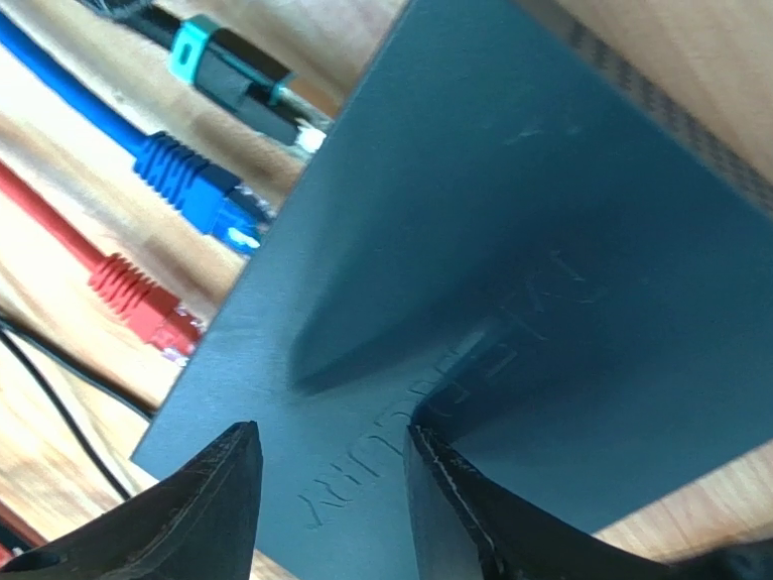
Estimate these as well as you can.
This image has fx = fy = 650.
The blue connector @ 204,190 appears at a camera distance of 0.142m.
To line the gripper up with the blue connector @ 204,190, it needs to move 0.030m to the left.
